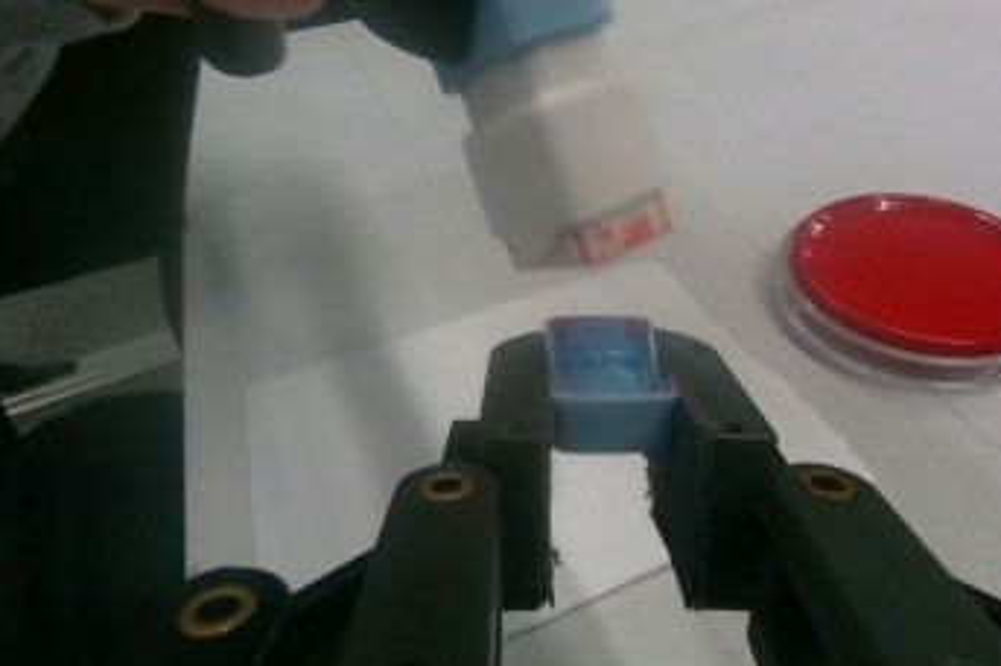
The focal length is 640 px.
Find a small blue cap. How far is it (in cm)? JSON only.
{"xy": [605, 384], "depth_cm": 9.1}
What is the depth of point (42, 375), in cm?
121.5
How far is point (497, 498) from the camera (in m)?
0.069
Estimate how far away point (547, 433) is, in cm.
7.6
